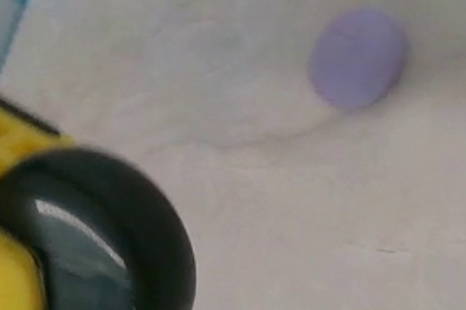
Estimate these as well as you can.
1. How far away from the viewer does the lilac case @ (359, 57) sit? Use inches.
It's 12.2 in away.
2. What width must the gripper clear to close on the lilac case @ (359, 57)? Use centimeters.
Best guess: 5.2 cm.
